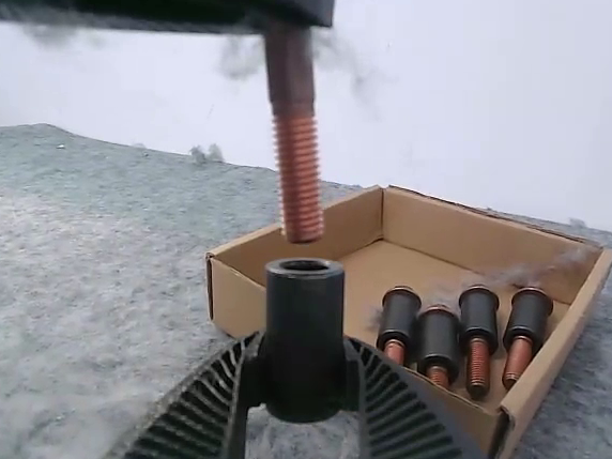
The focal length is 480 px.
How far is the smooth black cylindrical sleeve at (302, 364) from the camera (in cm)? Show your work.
Physical span ~ 3.8 cm
Edges: (302, 259), (302, 422)
Span in pixels = 422 - 259 = 163 px
Distance = focal length * physical span / span in pixels = 480 * 3.8 / 163 = 11.2 cm
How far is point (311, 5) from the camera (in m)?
0.088
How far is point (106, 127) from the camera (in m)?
0.577
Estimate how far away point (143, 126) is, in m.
0.551
